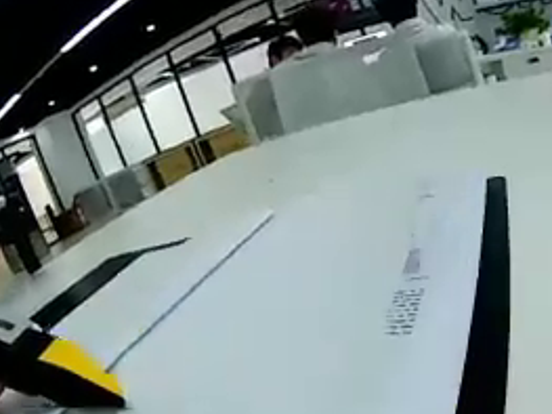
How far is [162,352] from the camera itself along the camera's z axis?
22.8cm

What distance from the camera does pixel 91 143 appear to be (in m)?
5.66

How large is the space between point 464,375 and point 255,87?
73.39 inches

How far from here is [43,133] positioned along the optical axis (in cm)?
547.5

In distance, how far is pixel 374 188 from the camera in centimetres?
40.3

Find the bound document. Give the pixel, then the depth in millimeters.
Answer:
[341, 320], 197 millimeters

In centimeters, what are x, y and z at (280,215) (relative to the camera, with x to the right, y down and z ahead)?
(0.4, 0.8, 42.6)

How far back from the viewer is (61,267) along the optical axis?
68.0 cm

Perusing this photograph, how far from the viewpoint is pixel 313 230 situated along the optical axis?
1.118 feet

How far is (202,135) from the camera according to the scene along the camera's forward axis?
18.951 feet

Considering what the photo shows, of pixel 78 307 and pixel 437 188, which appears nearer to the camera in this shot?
pixel 437 188

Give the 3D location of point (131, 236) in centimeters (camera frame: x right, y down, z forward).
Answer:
(-22.7, 4.1, 66.6)

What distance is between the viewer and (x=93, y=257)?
2.123ft

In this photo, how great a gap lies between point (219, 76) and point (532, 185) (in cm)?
570.0

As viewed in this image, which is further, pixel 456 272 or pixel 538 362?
pixel 456 272

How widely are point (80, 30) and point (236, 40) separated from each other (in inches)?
80.59

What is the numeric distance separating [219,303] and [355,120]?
0.84 meters
